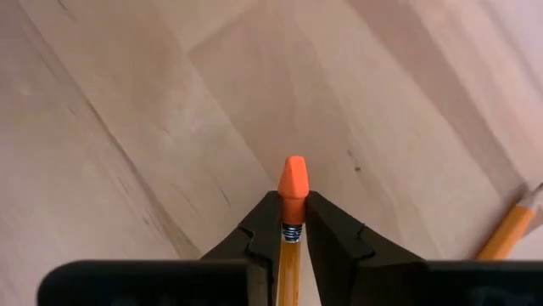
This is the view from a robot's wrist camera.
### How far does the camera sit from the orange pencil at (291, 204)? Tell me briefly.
Roughly 10.0 cm.

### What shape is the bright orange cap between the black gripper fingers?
It is a wedge-like shape that narrows towards the top.

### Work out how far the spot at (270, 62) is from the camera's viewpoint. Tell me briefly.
Depth: 11.3 cm.

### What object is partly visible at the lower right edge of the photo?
It is an orange pencil.

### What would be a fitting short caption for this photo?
Gripper holding an eraser-capped pencil

